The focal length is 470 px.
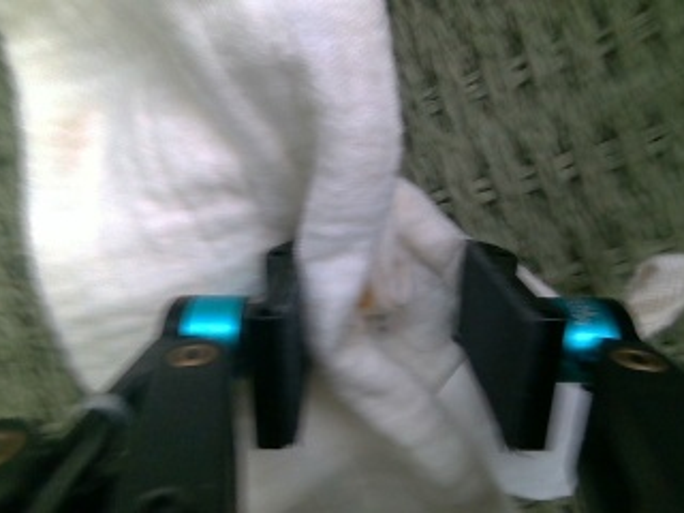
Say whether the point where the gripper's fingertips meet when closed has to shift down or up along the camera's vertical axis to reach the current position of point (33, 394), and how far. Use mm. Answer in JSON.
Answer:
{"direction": "down", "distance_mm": 26}

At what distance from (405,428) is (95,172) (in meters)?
0.080

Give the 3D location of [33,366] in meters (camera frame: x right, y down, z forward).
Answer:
(-0.075, 0.027, 0.112)

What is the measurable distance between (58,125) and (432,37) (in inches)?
3.12

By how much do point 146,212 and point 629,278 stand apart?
108mm

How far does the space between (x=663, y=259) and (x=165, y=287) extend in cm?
11.1

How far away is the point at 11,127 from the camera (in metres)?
0.105

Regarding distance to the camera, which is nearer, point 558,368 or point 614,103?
point 558,368

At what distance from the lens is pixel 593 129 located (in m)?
0.104

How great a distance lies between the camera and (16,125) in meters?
0.103

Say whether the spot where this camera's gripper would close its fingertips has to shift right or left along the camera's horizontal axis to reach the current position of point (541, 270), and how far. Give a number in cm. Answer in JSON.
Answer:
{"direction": "right", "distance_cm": 3.7}

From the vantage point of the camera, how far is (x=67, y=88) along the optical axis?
8.9cm

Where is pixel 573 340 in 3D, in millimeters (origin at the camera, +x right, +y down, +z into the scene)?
(36, 13, 71)

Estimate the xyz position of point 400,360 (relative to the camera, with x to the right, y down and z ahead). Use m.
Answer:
(0.012, 0.021, 0.095)

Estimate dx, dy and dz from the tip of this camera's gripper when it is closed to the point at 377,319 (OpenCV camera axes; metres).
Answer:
(-0.003, 0.005, -0.020)

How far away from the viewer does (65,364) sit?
10.8cm

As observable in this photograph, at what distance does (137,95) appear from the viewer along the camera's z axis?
3.49 inches

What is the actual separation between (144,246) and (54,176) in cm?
2.2

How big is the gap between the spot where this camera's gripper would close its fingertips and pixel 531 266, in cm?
3.5

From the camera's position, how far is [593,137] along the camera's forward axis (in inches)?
4.09

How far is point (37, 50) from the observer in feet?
0.291

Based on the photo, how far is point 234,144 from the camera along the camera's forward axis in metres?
0.088

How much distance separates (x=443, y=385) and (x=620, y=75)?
7.8 cm

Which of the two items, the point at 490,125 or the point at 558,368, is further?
the point at 490,125

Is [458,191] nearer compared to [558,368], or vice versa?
[558,368]
